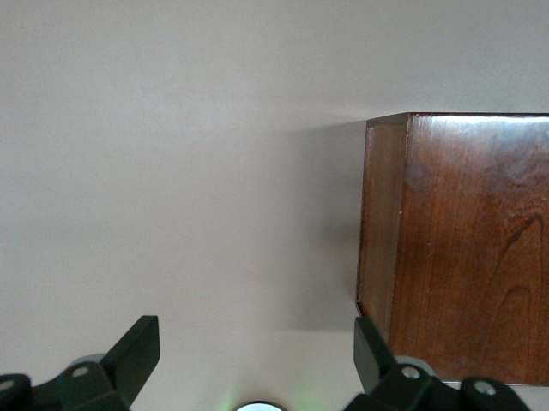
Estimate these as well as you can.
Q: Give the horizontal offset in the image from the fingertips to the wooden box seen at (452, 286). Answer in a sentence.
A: Compared with the fingertips, the wooden box seen at (452, 286) sits off to the side by 225mm right.
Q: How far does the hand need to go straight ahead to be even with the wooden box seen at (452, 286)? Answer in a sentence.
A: Measured along the approach axis, the fingertips are short of the wooden box seen at (452, 286) by 238mm.
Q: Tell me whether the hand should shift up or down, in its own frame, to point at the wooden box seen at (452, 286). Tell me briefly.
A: The gripper should go down.
